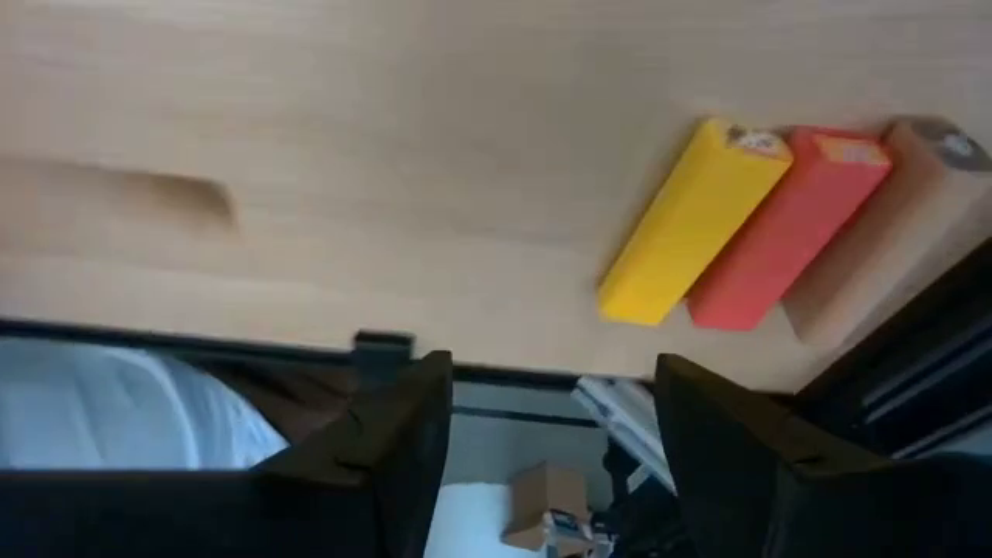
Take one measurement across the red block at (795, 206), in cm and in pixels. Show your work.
Physical size ≈ 7.5 cm
Edge pixels: (696, 326), (857, 133)
Size in the image = √((857 - 696)² + (326 - 133)²) = 251 px
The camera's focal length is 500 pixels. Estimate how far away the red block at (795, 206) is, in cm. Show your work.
Distance from the camera = focal length · physical size / size in the image = 500 · 7.5 / 251 = 14.9 cm
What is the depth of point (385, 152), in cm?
14.0
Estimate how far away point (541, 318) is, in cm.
19.7
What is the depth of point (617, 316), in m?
0.17
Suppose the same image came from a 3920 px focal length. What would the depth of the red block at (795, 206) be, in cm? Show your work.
Distance from the camera = focal length · physical size / size in the image = 3920 · 7.5 / 251 = 117.1 cm
